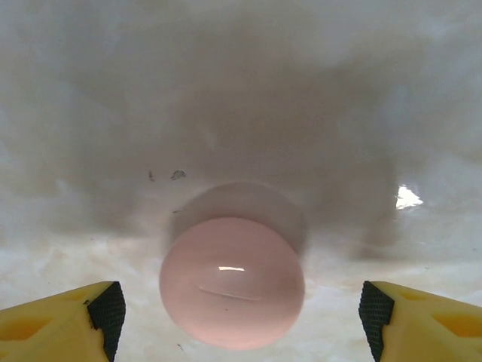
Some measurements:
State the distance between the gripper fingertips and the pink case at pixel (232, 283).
6 mm
